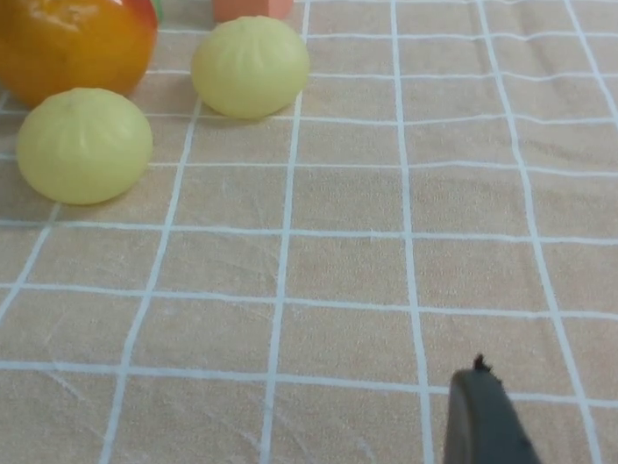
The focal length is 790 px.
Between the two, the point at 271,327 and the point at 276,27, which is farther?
the point at 276,27

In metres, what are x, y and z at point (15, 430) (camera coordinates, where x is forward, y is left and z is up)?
(0.240, 0.090, -0.061)

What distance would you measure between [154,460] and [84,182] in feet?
0.400

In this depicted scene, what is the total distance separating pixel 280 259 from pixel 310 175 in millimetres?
50

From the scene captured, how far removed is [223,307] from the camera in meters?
0.275

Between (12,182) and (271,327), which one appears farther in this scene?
(12,182)

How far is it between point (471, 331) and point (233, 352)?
0.079 m

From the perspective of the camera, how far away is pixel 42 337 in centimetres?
26.6

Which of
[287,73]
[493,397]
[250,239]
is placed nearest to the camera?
[493,397]

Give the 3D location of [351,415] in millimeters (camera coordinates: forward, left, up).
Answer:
(245, -13, -56)

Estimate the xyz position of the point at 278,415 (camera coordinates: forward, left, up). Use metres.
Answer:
(0.245, 0.009, -0.057)

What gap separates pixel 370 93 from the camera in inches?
14.57

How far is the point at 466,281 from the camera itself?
0.285m

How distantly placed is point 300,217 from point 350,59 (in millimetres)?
119

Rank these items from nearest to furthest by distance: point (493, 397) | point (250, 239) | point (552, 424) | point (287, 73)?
point (493, 397) → point (552, 424) → point (250, 239) → point (287, 73)

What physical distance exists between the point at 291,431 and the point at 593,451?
88 mm

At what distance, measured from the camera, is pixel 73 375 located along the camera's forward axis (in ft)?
0.833

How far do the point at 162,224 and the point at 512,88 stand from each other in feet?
0.568

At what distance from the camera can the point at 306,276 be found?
0.936 ft

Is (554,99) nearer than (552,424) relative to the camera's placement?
No

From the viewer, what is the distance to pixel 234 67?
34.6 centimetres

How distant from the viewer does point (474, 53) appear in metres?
0.393

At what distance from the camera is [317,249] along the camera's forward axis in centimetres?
29.5
